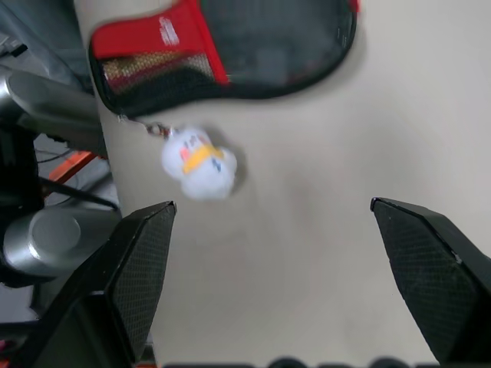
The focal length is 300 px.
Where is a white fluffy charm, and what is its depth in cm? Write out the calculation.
Position in the image: (203, 166)
Endpoints: (166, 140), (231, 190)
Size in pixels = √((231 - 166)² + (190 - 140)²) = 82 px
Actual size ≈ 6.8 cm
Depth = focal length × actual size / size in pixels = 300 × 6.8 / 82 = 24.9 cm
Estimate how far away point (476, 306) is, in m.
0.06
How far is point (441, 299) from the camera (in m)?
0.07
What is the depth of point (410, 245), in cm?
8.1
